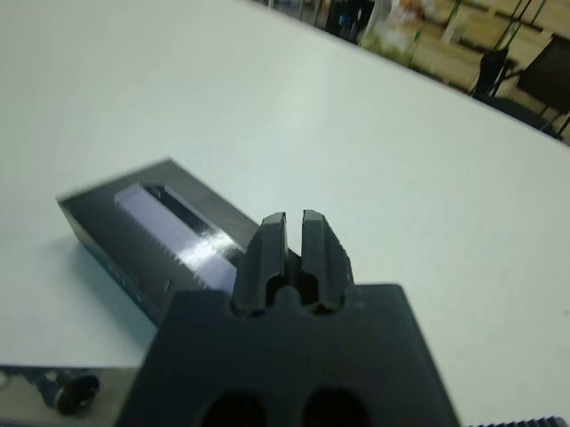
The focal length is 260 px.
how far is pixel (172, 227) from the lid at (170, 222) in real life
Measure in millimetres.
About 3 millimetres, straight-line.
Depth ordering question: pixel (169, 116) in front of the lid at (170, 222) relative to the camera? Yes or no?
no
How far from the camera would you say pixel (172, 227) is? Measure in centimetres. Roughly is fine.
Close to 11 centimetres.
